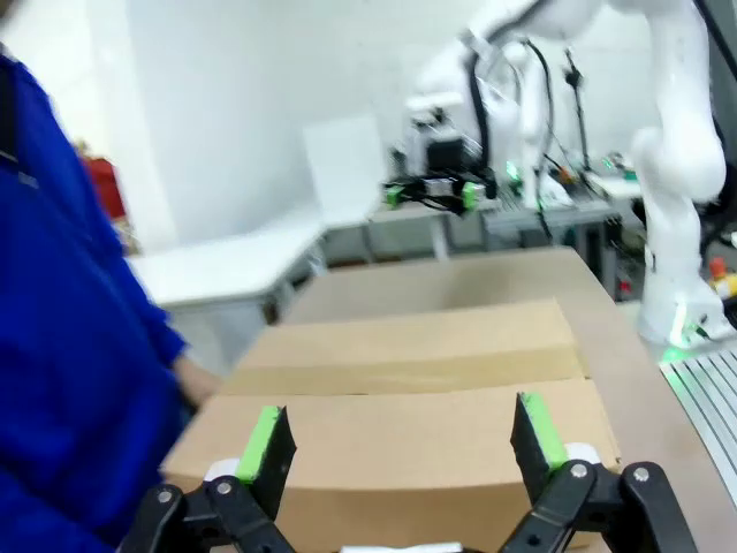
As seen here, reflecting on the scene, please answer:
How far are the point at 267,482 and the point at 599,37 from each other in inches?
138.84

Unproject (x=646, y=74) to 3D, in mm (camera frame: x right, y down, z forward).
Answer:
(2150, -1610, 2430)

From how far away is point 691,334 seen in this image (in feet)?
1.85

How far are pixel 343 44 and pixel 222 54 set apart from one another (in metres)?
1.00

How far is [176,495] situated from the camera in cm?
9.1

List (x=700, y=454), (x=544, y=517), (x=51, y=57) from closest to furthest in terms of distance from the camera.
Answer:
(x=544, y=517) → (x=700, y=454) → (x=51, y=57)

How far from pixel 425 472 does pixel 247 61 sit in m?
2.38

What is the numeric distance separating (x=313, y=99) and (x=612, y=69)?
2268 millimetres

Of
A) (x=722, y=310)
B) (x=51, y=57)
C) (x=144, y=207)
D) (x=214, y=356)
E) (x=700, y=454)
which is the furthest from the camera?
(x=51, y=57)

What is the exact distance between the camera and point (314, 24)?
8.172ft

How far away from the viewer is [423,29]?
246.9 cm

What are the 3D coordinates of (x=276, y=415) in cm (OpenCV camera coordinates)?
(-3.0, 4.3, 12.8)

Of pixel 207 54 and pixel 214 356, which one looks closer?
pixel 214 356

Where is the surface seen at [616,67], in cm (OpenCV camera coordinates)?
(189.3, -164.2, 249.0)

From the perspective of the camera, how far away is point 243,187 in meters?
2.01

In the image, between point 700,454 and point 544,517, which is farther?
point 700,454

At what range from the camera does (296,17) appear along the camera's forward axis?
2.44 meters

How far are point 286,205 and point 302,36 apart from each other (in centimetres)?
126.2

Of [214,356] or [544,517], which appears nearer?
[544,517]

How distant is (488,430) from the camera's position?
32.1 centimetres

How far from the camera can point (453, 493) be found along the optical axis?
271 millimetres

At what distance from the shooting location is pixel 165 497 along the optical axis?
9.0cm

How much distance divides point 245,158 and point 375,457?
199.4cm
